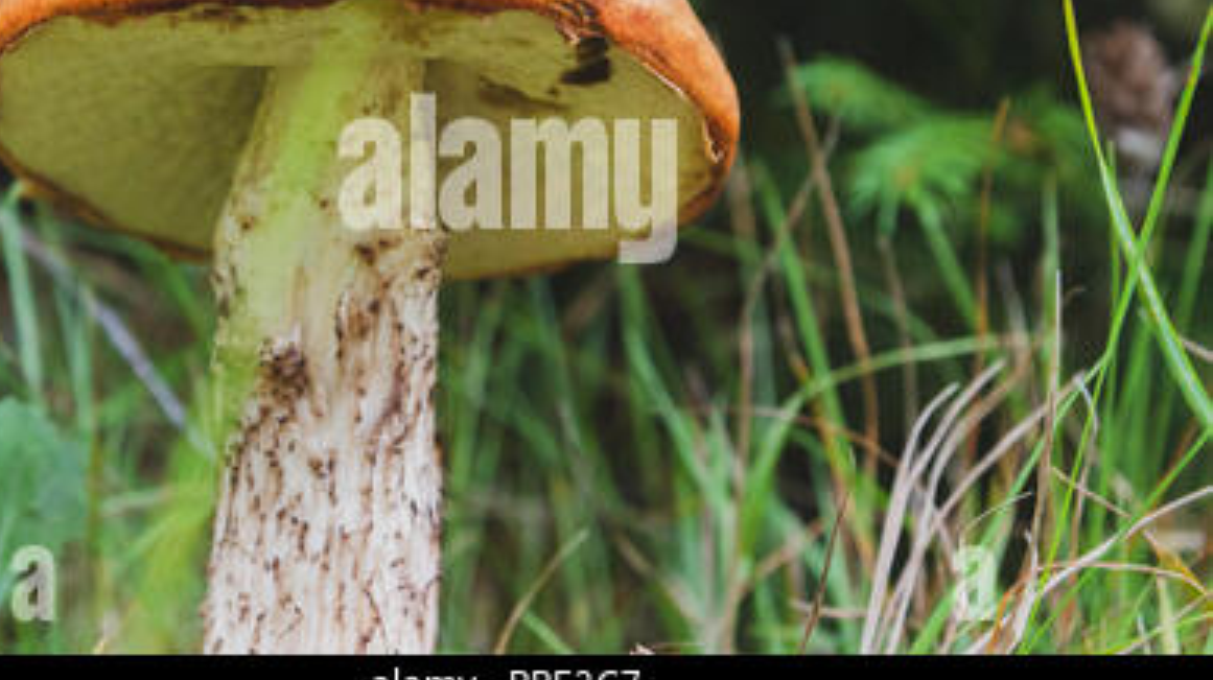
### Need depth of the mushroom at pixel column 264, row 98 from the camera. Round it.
25 cm

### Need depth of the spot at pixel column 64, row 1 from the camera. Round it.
22 cm

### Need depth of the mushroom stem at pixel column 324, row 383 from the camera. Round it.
24 cm

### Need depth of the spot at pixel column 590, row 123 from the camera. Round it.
27 cm

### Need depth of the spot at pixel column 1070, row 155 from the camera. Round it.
34 cm

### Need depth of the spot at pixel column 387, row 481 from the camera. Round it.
24 cm

